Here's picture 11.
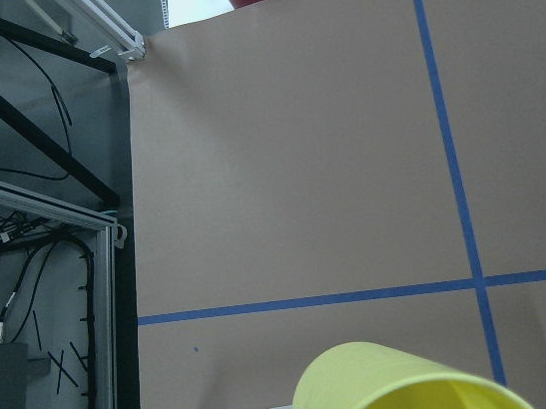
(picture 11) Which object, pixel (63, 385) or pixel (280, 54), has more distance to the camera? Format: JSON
{"estimate": "pixel (63, 385)"}
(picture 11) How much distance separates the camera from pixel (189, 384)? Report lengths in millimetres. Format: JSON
{"estimate_mm": 536}
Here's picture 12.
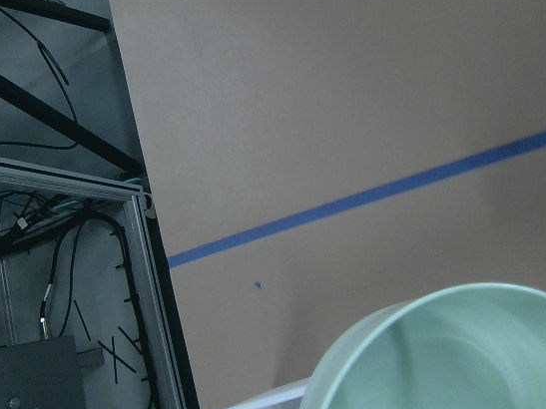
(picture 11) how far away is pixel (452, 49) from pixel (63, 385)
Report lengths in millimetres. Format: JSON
{"estimate_mm": 1398}
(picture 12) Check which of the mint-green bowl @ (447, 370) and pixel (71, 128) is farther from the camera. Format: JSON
{"estimate": "pixel (71, 128)"}
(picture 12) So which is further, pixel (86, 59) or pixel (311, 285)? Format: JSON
{"estimate": "pixel (86, 59)"}
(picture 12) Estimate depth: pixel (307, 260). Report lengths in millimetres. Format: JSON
{"estimate_mm": 349}
